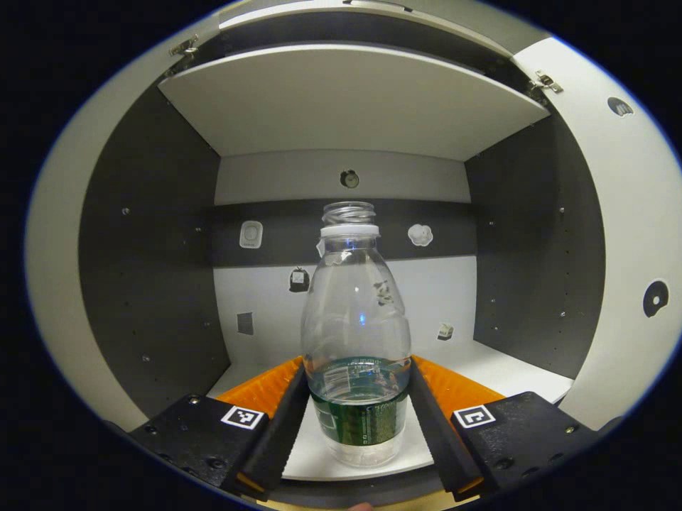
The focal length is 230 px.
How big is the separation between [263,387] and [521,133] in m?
0.475

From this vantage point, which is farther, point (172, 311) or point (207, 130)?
point (207, 130)

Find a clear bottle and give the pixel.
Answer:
[356,333]

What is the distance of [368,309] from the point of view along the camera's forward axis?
10.8 centimetres

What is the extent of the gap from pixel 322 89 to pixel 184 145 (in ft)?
0.650

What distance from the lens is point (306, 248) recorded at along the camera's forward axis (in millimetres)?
364

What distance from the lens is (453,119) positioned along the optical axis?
0.253 metres

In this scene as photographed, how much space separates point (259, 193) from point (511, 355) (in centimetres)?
55.1

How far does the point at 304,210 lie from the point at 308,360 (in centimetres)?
29.5

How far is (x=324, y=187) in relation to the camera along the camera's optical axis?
0.371 metres

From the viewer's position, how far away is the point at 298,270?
1.187 feet

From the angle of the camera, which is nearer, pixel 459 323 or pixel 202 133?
pixel 202 133

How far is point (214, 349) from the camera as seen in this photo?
298 millimetres

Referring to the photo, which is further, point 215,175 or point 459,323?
point 459,323

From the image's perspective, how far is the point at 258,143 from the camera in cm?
32.6

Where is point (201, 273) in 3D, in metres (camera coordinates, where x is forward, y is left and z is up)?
(0.302, 0.216, -0.030)

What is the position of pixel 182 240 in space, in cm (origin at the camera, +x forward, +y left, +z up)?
(25.0, 21.2, 2.4)

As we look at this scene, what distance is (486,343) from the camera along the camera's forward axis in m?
0.359
